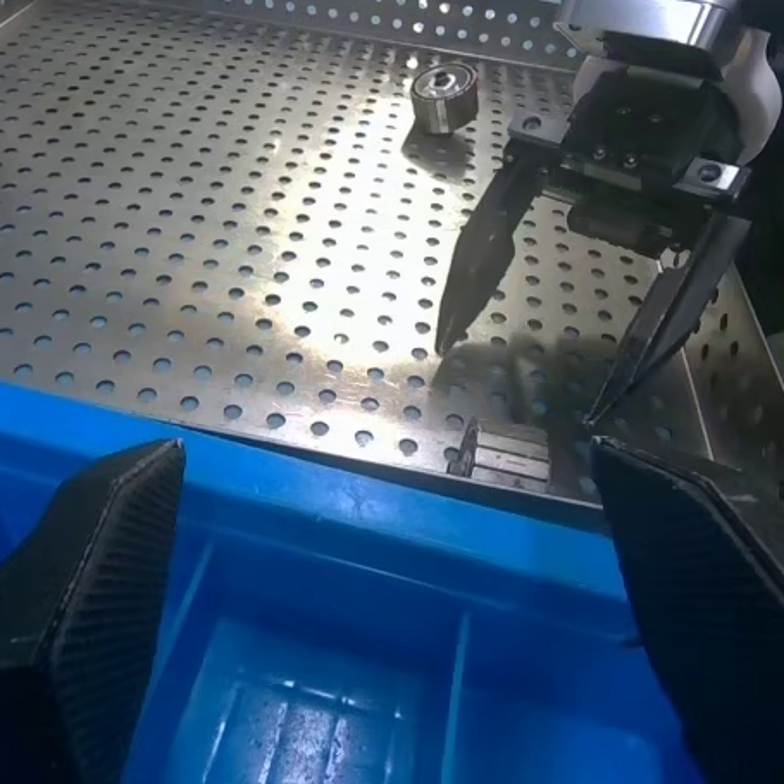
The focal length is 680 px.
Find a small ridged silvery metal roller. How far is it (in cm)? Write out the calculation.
Pixel: (445, 90)
Opposite edges: (412, 101), (476, 97)
Apparent span = √((476 − 412)² + (101 − 97)²) = 64 px
Physical span ≈ 3.6 cm
Depth = focal length × physical span / apparent span = 680 × 3.6 / 64 = 38.2 cm
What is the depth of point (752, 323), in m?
0.23
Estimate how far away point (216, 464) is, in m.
0.14
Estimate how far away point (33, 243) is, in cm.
29.7
